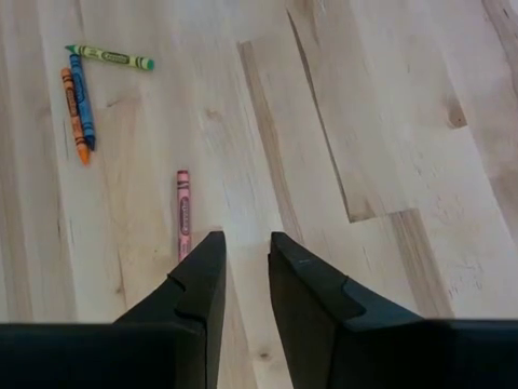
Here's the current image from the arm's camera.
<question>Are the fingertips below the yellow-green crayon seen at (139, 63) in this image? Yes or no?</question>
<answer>Yes.</answer>
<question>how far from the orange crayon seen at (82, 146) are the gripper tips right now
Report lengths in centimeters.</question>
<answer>My estimate: 23.2 cm.</answer>
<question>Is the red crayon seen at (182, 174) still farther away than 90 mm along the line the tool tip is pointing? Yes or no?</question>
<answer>yes</answer>
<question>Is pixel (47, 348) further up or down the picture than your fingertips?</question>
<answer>Pixel (47, 348) is further down in the picture.</answer>
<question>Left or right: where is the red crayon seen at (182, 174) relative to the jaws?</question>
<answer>I'm going with left.</answer>
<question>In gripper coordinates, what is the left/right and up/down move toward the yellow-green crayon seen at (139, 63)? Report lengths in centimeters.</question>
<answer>The sideways and vertical offset from the gripper's axis to the yellow-green crayon seen at (139, 63) is 7.8 cm to the left and 5.3 cm up.</answer>
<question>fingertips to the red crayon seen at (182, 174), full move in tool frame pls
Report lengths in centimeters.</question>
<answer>Measured from the fingertips in the tool frame, the red crayon seen at (182, 174) lies 3.9 cm to the left, 2.6 cm down and 16.0 cm forward.</answer>
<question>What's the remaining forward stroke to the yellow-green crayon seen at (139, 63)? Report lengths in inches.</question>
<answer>The yellow-green crayon seen at (139, 63) is 8.5 in ahead.</answer>
